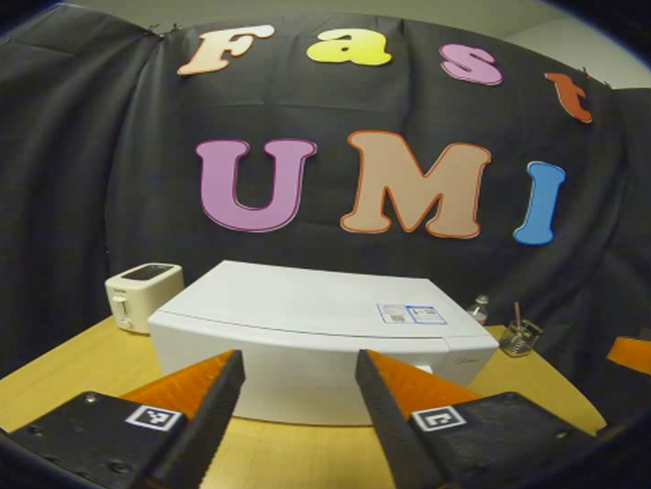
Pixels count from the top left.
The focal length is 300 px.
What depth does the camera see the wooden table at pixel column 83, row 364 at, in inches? 15 in
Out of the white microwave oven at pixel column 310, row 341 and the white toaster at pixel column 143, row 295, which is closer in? the white microwave oven
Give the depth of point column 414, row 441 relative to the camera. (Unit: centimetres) 6 cm
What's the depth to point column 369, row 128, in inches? 24 in
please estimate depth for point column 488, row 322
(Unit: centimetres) 69 cm
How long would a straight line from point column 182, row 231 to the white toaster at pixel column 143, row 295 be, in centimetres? 26 cm
